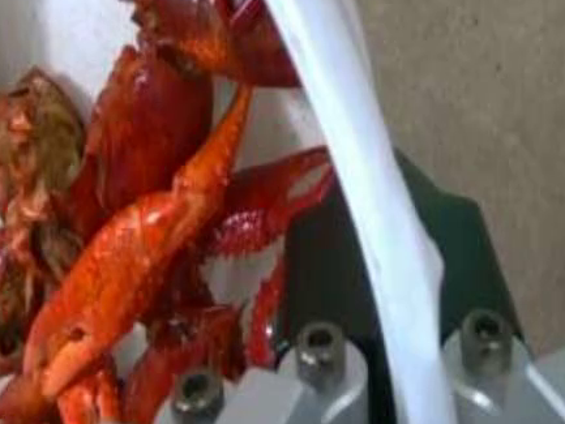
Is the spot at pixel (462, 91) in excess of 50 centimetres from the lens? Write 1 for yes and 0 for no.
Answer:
1
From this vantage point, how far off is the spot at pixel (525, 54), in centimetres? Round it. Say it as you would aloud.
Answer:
sixty-eight centimetres
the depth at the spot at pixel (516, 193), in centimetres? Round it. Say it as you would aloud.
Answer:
seventy-two centimetres
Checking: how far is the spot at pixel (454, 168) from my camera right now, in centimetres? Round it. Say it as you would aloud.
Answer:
seventy-six centimetres
